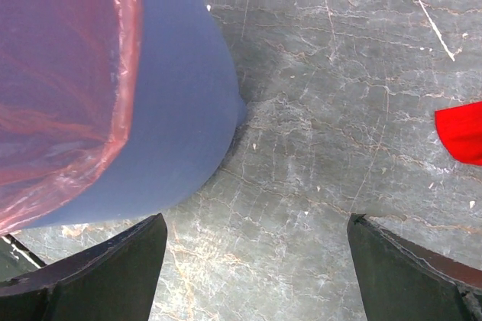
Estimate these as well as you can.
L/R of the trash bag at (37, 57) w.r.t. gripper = left
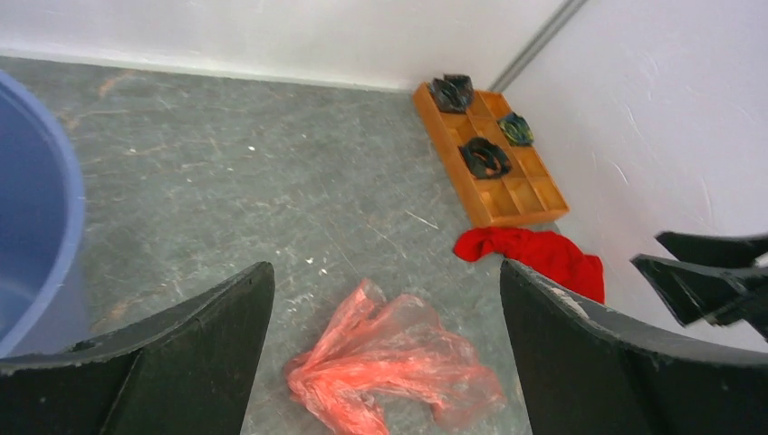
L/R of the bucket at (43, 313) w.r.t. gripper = left
